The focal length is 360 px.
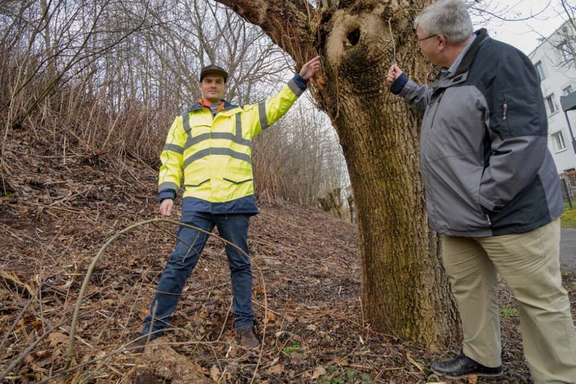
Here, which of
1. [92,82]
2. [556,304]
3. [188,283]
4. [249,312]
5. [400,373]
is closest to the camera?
[556,304]

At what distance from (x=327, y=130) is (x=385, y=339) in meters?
15.7

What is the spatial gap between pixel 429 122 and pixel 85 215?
4.66 meters

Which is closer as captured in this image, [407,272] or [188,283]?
[407,272]

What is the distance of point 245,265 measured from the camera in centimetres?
276

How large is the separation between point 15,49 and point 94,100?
1.72 metres

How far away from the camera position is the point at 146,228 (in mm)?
5145

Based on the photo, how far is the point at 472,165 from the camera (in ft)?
6.29

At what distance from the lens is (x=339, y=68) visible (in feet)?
8.18

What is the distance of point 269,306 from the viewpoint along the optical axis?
3353mm

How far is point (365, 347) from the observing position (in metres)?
2.49

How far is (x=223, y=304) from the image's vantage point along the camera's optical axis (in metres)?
3.35

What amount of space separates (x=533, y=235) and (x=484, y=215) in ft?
0.76

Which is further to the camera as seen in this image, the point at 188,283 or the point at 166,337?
the point at 188,283

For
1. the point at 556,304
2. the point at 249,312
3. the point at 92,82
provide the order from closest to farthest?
1. the point at 556,304
2. the point at 249,312
3. the point at 92,82

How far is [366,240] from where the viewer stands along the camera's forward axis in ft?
8.75

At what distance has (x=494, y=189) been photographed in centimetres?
179

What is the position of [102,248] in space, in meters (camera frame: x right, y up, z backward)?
(-0.57, -0.17, -1.14)

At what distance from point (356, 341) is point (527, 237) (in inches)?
51.2

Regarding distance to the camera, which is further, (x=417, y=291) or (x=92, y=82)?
(x=92, y=82)

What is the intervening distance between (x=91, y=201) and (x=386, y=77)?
479cm

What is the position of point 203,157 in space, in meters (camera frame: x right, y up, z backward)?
(-0.65, 0.27, -2.79)

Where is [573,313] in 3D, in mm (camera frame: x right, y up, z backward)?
(2396, -1012, -3144)
